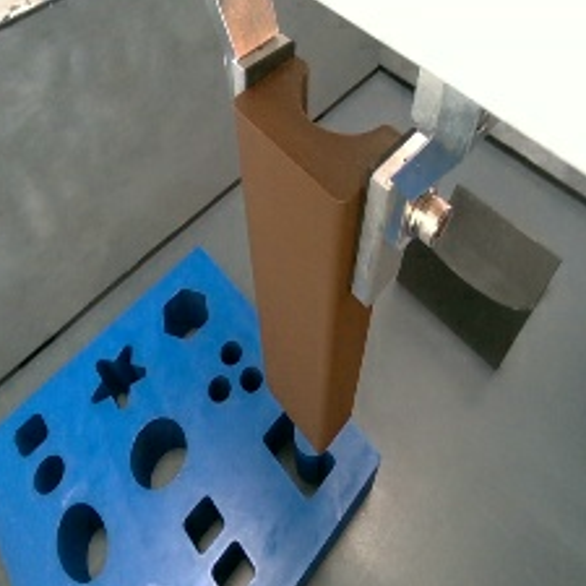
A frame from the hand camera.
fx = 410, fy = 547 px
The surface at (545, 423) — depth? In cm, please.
37 cm.
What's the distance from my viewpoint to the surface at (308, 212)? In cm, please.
12 cm.
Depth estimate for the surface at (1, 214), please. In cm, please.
39 cm.
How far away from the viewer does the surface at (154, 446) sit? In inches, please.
14 in.
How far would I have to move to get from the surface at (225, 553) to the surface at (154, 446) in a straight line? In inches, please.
4 in.
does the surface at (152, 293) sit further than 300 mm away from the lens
Yes.
